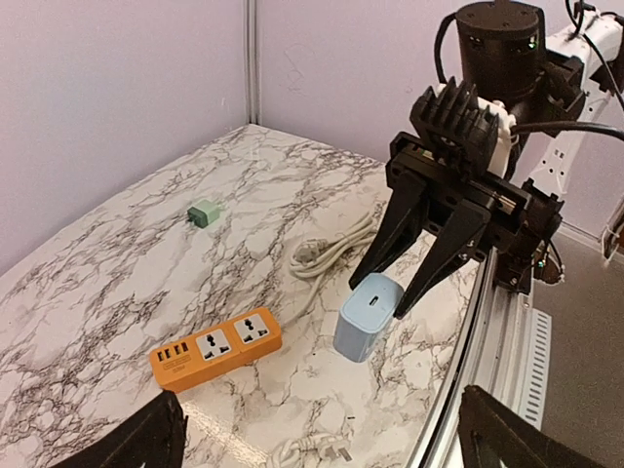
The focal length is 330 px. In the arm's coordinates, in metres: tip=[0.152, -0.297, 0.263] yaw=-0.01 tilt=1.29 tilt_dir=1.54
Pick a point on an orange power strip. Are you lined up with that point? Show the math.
Orange power strip: at (189, 361)
Going straight down, the gripper lands: below the image
Error right in the image: about -0.130 m
Error up in the image: about 0.129 m
Image right, in the arm's axes = (cos(yaw), sin(yaw)) = (cos(-0.01), sin(-0.01)) = (1.000, -0.010)
Image up, in the arm's axes = (-sin(yaw), cos(yaw)) = (0.010, 1.000)
Move = error right * image right + error up * image up = -0.130 * (1.000, -0.010) + 0.129 * (0.010, 1.000) = (-0.129, 0.130) m
New position = tip + move = (0.152, -0.297) + (-0.129, 0.130) = (0.023, -0.167) m
Distance to move = sqrt((-0.129)^2 + 0.130^2) = 0.183 m
Lined up (within 0.02 m)? 0.183 >= 0.02, so no
